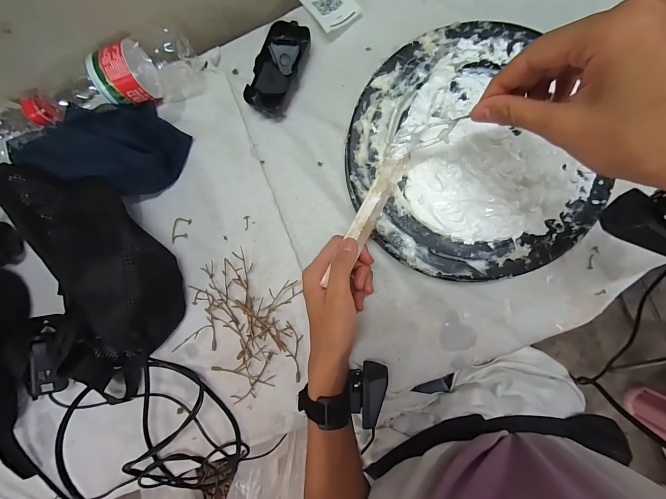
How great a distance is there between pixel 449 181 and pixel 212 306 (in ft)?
1.038

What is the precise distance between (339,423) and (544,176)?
336 millimetres

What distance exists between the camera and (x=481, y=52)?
1.051ft

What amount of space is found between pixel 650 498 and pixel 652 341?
3.436 ft

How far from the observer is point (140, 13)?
337 millimetres

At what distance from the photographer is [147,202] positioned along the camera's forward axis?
390 mm

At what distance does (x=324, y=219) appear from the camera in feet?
1.222

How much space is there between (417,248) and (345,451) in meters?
0.231

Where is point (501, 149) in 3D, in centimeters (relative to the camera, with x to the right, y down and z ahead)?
(17.8, -10.6, 31.5)

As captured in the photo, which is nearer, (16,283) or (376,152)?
(376,152)

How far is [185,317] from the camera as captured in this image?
1.259ft

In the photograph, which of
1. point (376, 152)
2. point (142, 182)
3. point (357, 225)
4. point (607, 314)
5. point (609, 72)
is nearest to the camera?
point (609, 72)

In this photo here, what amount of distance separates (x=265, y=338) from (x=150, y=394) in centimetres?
16.2

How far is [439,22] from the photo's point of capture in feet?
1.194

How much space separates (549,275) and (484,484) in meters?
0.227

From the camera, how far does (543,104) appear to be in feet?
0.632

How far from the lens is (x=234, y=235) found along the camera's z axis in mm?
377

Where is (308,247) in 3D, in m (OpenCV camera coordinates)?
(-0.031, -0.002, 0.373)

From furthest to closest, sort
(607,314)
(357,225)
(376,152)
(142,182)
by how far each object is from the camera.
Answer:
(607,314)
(142,182)
(376,152)
(357,225)

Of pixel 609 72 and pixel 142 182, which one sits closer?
pixel 609 72

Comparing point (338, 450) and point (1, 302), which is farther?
point (1, 302)

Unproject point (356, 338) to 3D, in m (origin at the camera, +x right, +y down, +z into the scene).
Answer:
(0.029, 0.110, 0.366)

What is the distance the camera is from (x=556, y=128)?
0.187 m
